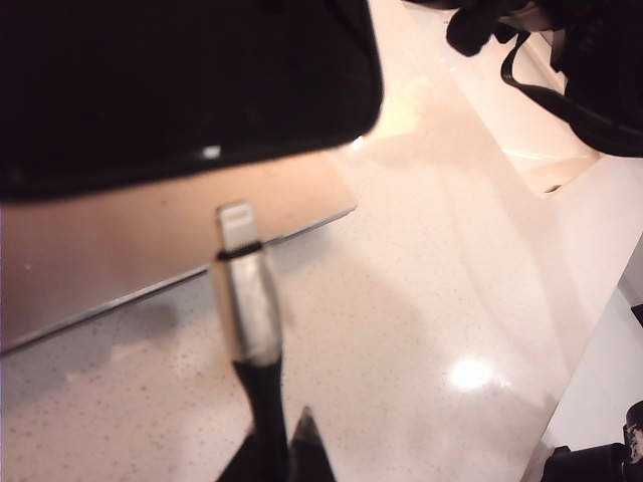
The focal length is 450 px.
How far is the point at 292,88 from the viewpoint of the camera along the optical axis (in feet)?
0.250

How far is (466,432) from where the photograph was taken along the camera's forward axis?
0.277m

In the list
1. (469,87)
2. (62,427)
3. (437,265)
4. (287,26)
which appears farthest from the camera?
(469,87)

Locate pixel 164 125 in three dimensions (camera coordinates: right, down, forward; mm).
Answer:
(-22, -15, 60)

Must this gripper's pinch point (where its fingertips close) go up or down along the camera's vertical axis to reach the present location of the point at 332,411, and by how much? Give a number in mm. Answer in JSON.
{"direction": "down", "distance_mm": 46}

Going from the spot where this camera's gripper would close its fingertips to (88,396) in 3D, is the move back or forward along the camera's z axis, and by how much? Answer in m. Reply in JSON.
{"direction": "forward", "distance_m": 0.073}

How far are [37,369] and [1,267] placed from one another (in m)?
0.038

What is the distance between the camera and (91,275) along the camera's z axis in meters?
0.172

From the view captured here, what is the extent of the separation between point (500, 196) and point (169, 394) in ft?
1.274

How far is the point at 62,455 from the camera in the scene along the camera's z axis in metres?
0.155

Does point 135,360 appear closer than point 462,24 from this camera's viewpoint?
No

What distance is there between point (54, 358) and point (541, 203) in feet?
1.652

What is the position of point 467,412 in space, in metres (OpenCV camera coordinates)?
(0.086, 0.106, 0.286)

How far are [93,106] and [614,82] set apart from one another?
0.614 ft

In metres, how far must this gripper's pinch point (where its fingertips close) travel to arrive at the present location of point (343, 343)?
0.159

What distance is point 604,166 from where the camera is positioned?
781 mm

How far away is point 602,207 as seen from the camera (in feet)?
2.173

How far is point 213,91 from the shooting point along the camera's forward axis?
0.065 metres

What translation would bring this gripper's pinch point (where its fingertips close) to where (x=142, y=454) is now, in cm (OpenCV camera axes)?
(-6.0, 4.1, 7.5)

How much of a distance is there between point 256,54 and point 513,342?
1.114 feet

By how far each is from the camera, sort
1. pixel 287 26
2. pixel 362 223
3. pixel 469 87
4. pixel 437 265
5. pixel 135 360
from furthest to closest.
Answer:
pixel 469 87 → pixel 437 265 → pixel 362 223 → pixel 135 360 → pixel 287 26

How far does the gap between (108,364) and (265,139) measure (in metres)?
0.144

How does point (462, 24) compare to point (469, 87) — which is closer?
point (462, 24)

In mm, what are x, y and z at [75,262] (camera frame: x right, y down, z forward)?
(-94, 8, 170)

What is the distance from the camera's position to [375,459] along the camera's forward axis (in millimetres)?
230

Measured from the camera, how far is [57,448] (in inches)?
6.12
